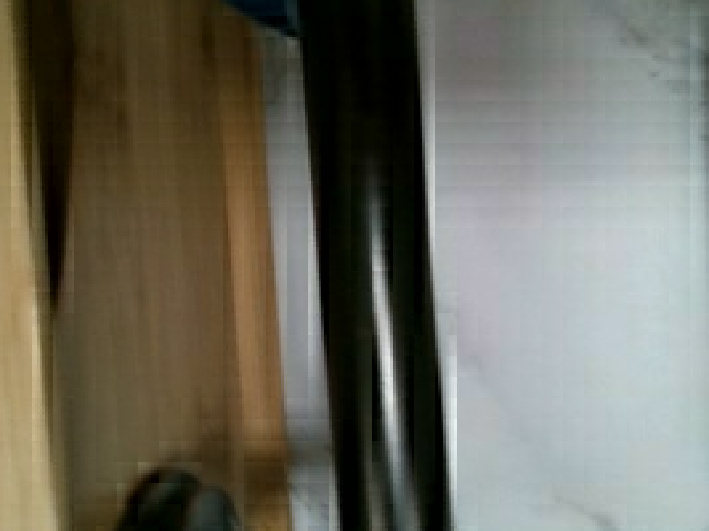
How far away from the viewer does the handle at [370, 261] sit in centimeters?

14.3 cm.

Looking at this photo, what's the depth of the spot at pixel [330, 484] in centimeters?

23.4 cm.

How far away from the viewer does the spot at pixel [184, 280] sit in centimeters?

18.0 cm.

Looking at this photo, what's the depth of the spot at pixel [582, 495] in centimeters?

22.8 cm.

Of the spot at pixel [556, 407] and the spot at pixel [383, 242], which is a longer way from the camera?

The spot at pixel [556, 407].

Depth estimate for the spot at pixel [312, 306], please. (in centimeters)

23.3 cm.

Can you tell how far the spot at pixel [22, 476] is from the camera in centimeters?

11.2 cm.

